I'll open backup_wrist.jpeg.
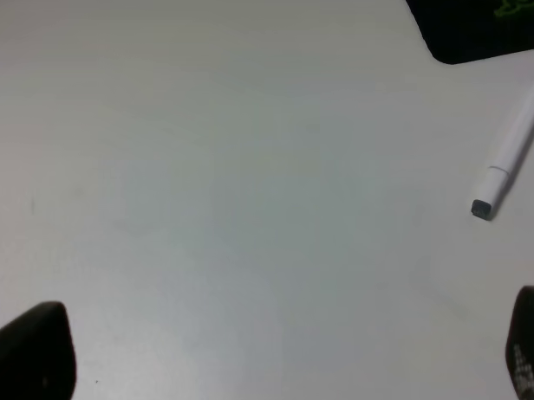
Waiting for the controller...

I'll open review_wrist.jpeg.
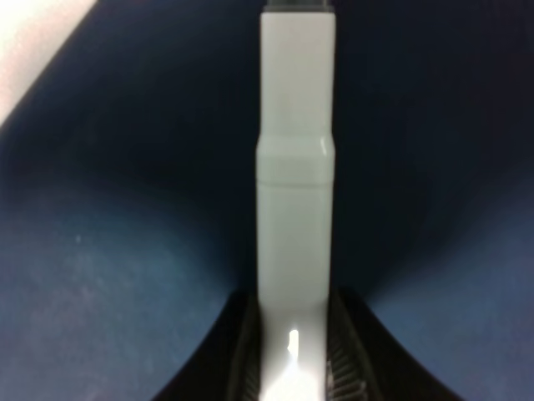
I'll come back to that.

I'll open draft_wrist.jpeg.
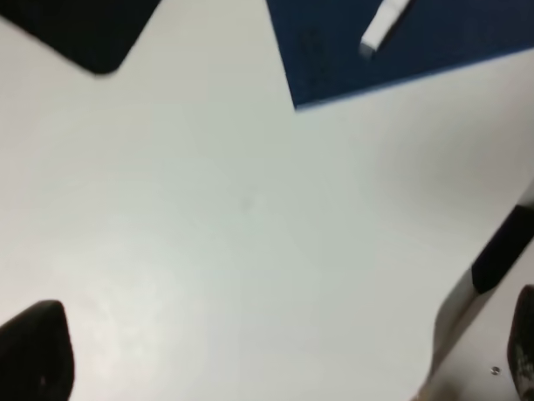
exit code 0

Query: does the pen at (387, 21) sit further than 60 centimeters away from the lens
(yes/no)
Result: No.
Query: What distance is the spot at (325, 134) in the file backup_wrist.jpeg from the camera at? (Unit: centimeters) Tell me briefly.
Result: It's about 42.7 centimeters away.
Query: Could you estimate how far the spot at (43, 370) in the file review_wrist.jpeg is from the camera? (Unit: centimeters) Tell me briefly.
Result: Approximately 12.4 centimeters.
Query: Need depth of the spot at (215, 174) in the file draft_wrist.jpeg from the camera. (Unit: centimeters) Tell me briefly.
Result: I'd say 41.2 centimeters.
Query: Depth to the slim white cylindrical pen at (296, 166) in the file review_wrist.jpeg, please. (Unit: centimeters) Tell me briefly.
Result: It's roughly 10.0 centimeters from the lens.
